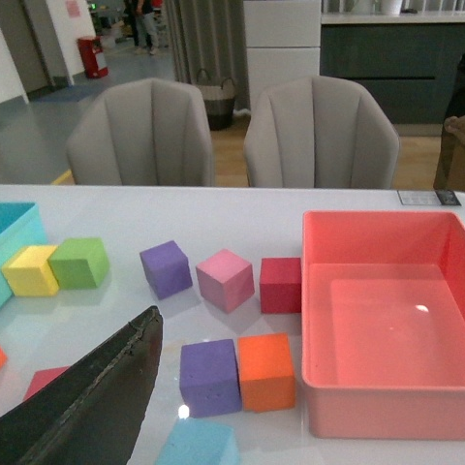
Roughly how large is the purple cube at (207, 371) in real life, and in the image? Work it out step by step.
True size ~ 8.3 cm
Endpoints: (203, 342), (213, 415)
Size in the image = sqrt((213 - 203)**2 + (415 - 342)**2) = 74 px
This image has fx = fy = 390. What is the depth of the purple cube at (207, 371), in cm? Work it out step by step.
Distance = focal length * true size / size in the image = 390 * 8.3 / 74 = 43.7 cm
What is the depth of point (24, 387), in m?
0.478
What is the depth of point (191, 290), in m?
0.637
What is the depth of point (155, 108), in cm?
116.1
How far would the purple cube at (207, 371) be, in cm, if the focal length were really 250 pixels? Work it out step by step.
Distance = focal length * true size / size in the image = 250 * 8.3 / 74 = 28.0 cm
